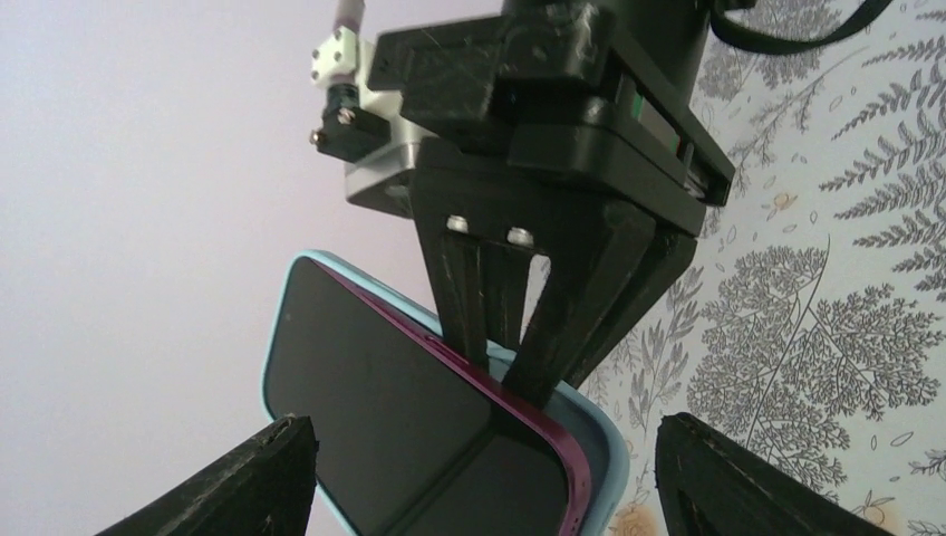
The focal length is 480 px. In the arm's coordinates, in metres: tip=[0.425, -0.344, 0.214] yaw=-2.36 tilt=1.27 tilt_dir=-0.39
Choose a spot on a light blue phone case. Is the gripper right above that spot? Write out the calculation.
Light blue phone case: at (576, 413)
Spot straight below the gripper: (558, 458)
Gap right in the picture ≈ -0.004 m
Gap up in the picture ≈ 0.013 m
Picture right, in the arm's axes = (cos(yaw), sin(yaw)) = (cos(-2.36), sin(-2.36)) = (-0.710, -0.704)
Picture up, in the arm's axes = (-sin(yaw), cos(yaw)) = (0.704, -0.710)
Move = gap right × picture right + gap up × picture up = -0.004 × (-0.710, -0.704) + 0.013 × (0.704, -0.710) = (0.012, -0.006) m
New position = tip + move = (0.425, -0.344) + (0.012, -0.006) = (0.437, -0.350) m
Length of the move = √(0.012² + (-0.006)²) = 0.013 m
Lined up (within 0.02 m)? 0.013 < 0.02, so yes
